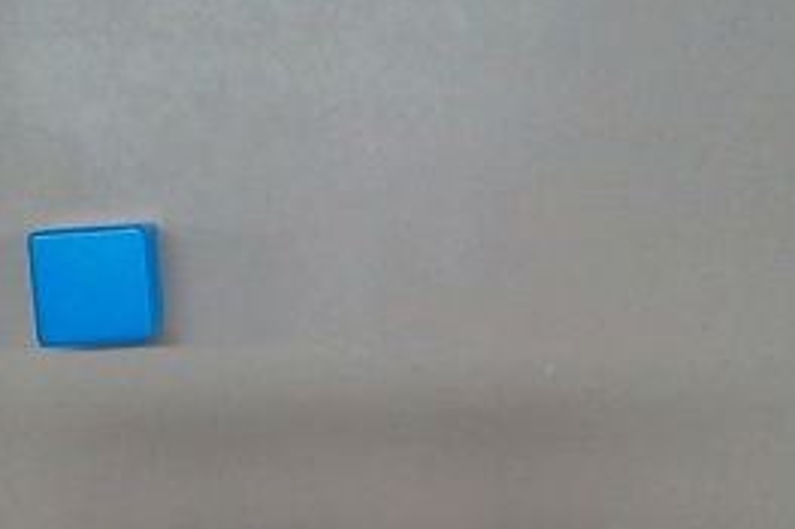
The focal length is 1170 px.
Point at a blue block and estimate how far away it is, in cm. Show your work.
Position in the image: (98, 276)
Opposite edges: (35, 292), (159, 281)
Size in pixels = sqrt((159 - 35)**2 + (292 - 281)**2) = 124 px
Real size ~ 5.3 cm
Distance from the camera = focal length * real size / size in pixels = 1170 * 5.3 / 124 = 50.0 cm
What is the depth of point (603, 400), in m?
0.56
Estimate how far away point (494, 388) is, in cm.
55.6
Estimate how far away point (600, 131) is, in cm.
53.5
